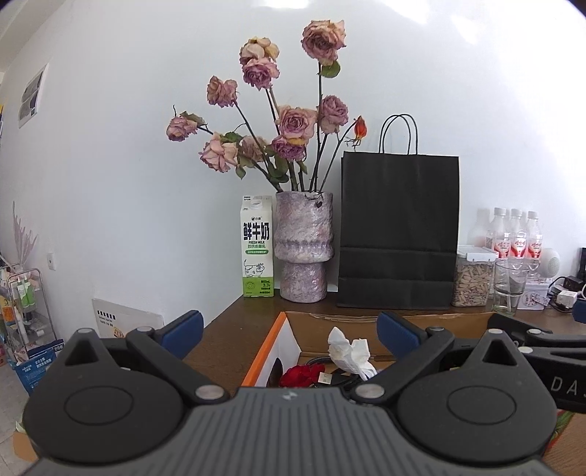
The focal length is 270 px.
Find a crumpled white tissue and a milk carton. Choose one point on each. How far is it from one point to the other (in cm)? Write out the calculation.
Crumpled white tissue: pixel (350, 352), depth ≈ 23.3 cm
Milk carton: pixel (257, 247), depth ≈ 61.1 cm
Gap in the image plane ≈ 15.8 cm
Depth gap = 61.1 − 23.3 = 37.8 cm
Straight-line distance = √(gap in the image plane² + depth gap²) = √(15.8² + 37.8²) = 41.0 cm
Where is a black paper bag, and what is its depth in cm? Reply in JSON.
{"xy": [398, 234], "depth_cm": 52.6}
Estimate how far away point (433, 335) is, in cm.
9.1
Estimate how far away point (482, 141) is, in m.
0.533
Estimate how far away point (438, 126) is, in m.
0.556
